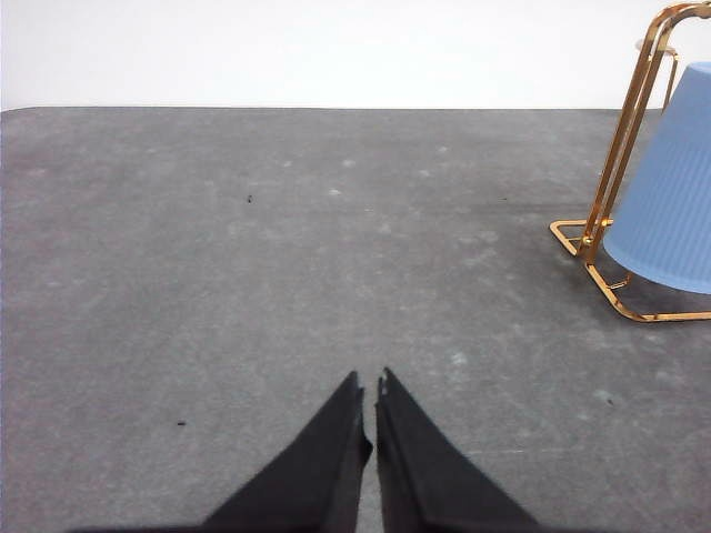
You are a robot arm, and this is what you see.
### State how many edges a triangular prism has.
A triangular prism has nine edges.

### What's the z-distance of the spot at (43, 344) from the camera?
Approx. 0.292m.

### How far is the spot at (279, 234) to the point near (672, 189)?
Approx. 0.270m.

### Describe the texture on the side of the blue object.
It has fine ribs running along its length.

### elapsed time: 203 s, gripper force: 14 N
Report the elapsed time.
203 s

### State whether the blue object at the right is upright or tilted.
tilted

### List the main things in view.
dark gripper fingers, grey surface, blue ribbed object, copper-coloured wire frame, white background

